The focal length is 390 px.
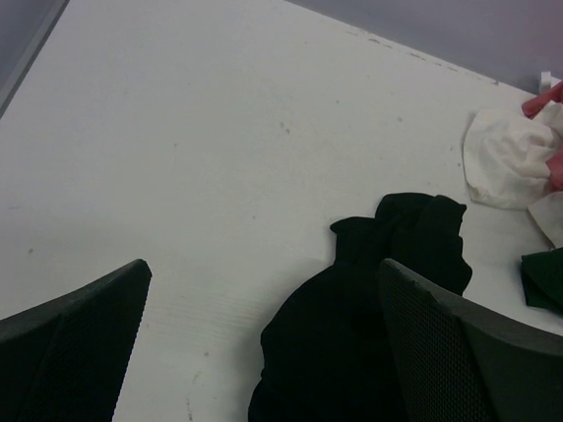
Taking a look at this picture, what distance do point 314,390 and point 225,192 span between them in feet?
0.770

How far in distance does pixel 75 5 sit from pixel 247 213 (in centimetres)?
35.4

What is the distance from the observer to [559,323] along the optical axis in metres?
0.498

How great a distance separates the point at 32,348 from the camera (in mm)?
84

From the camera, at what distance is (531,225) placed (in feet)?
1.822

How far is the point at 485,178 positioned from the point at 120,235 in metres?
0.498

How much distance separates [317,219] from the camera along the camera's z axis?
0.462m

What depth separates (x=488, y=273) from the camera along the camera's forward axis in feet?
1.639

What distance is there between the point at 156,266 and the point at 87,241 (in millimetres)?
72

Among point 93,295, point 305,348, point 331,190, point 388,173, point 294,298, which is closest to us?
point 93,295

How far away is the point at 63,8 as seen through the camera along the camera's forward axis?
49.0cm

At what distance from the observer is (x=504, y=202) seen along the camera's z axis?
21.69 inches

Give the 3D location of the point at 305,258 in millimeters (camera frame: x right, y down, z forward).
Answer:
(27, 54, 437)

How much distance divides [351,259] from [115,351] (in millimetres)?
332

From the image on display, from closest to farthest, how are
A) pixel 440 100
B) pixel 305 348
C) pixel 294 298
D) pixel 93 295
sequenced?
pixel 93 295 → pixel 305 348 → pixel 294 298 → pixel 440 100

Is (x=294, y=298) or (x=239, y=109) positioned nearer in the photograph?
(x=294, y=298)

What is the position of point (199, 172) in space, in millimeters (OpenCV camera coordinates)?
(-95, -44, 444)

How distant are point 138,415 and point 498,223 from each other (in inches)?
20.02

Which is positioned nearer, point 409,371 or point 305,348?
point 409,371

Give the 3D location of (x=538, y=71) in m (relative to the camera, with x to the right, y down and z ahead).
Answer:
(0.460, -0.250, 0.688)

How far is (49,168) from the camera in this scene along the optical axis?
39.8 centimetres

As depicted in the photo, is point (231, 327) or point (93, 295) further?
point (231, 327)

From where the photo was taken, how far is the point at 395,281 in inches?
4.96
